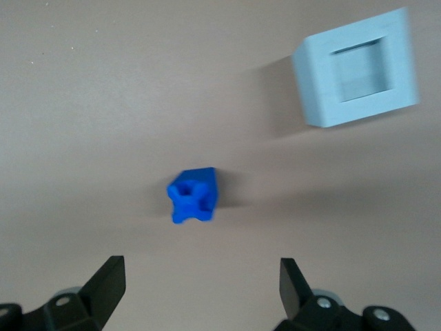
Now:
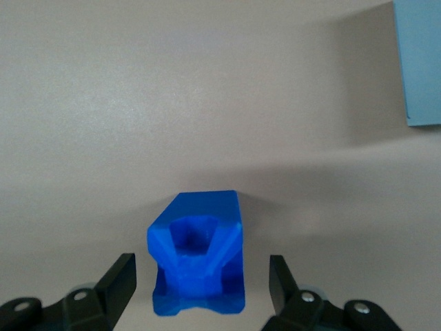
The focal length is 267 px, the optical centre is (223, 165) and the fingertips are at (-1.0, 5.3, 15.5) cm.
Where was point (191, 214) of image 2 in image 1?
[186, 180]
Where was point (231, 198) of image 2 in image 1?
[210, 171]
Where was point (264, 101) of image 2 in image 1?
[224, 116]
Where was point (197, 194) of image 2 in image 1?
[191, 170]
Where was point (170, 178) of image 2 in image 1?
[176, 163]
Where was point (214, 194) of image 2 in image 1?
[200, 169]
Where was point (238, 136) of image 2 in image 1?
[211, 137]
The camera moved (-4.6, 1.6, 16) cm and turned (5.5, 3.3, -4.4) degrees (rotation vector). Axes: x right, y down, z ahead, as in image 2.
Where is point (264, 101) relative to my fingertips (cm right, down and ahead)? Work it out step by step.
Same point in image 1: (224, 116)
Lens distortion: small
Without the rotation = (224, 116) rotated by (-5.5, -3.3, 4.4) degrees = (211, 142)
Parallax in x = 211 - 264 = -53 px
Pixels from centre = 211 - 223 = -12 px
Depth = (focal length * move right - pixels from centre * move ahead) / parallax = (267 * (-4.6) - (-12) * 16) / (-53) = (-1228.2 - (-192)) / (-53) = -1036.2 / (-53) = 19.6 cm
Right of the camera = (x - centre x) * depth / focal length = (264 - 223) * 19.6 / 267 = 3.0 cm
Down from the camera = (y - centre y) * depth / focal length = (101 - 165) * 19.6 / 267 = -4.7 cm
Offset = (right, down, depth) - fingertips = (3.0, -4.7, 19.6) - (-1.0, 5.3, 15.5) = (4.0, -10.0, 4.1) cm
Between the fingers? no
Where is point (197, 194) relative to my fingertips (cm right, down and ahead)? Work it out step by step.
Same point in image 1: (191, 170)
Lens distortion: small
Without the rotation = (191, 170) rotated by (-5.5, -3.3, 4.4) degrees = (174, 193)
Parallax in x = 174 - 197 = -23 px
Pixels from centre = 174 - 223 = -49 px
Depth = (focal length * move right - pixels from centre * move ahead) / parallax = (267 * (-4.6) - (-49) * 16) / (-23) = (-1228.2 - (-784)) / (-23) = -444.2 / (-23) = 19.3 cm
Right of the camera = (x - centre x) * depth / focal length = (197 - 223) * 19.3 / 267 = -1.9 cm
Down from the camera = (y - centre y) * depth / focal length = (194 - 165) * 19.3 / 267 = 2.1 cm
Offset = (right, down, depth) - fingertips = (-1.9, 2.1, 19.3) - (-1.0, 5.3, 15.5) = (-0.9, -3.2, 3.8) cm
Between the fingers? no
